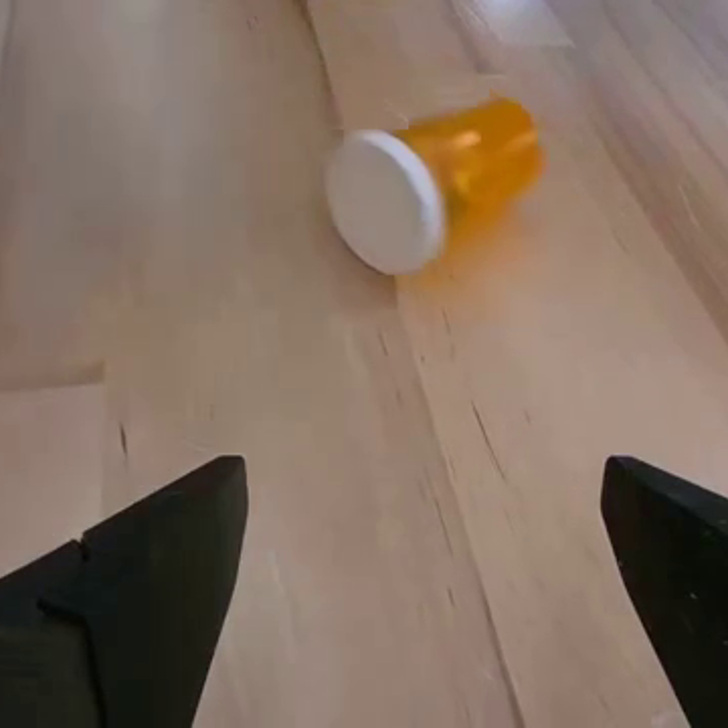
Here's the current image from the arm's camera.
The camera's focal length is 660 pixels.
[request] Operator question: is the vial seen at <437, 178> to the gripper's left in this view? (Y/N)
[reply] N.
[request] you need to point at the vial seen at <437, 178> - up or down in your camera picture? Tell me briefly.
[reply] It's up.
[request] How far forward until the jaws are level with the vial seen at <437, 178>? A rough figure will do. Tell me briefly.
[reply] 0.12 m from the fingertips.
